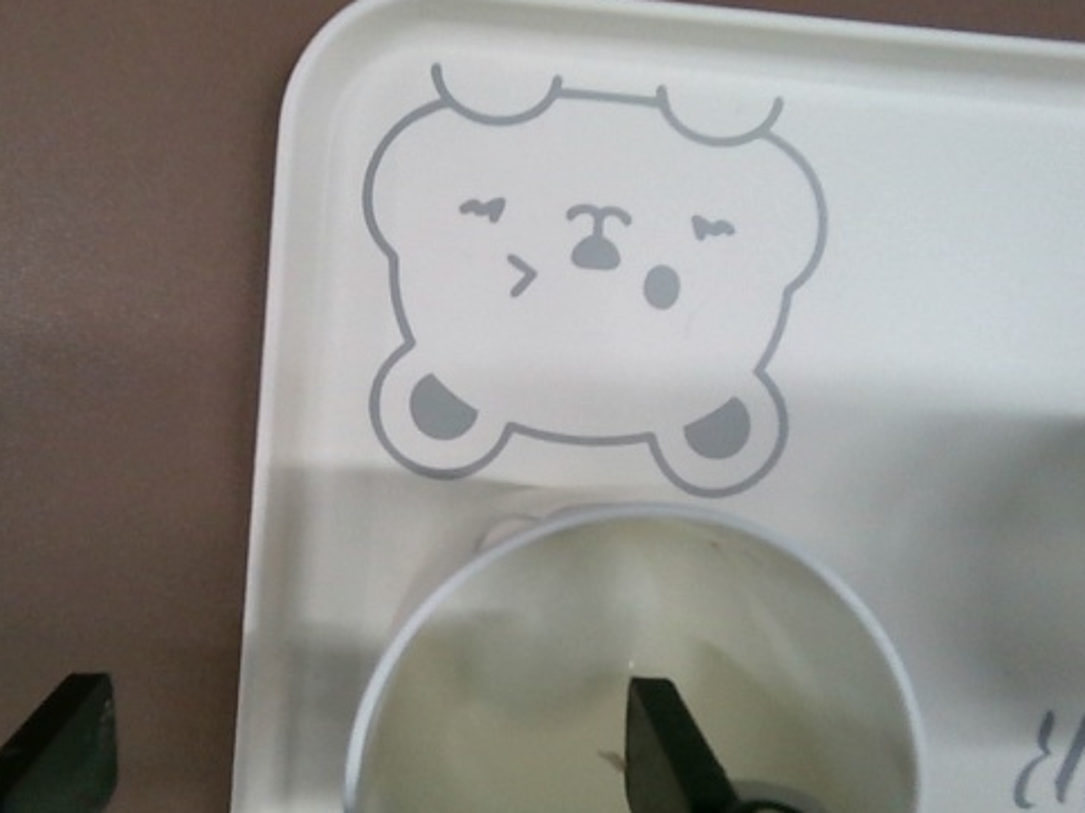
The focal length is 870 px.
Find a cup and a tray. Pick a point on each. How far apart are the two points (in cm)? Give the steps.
Cup: at (486, 802), depth ≈ 18.2 cm
Tray: at (785, 272), depth ≈ 19.5 cm
Difference in the image plane ≈ 13.2 cm
Depth difference = 19.5 - 18.2 = 1.3 cm
Distance = √(difference in the image plane² + depth difference²) = √(13.2² + 1.3²) = 13.3 cm
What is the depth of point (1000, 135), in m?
0.196
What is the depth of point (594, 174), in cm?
19.2
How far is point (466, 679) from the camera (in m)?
0.192
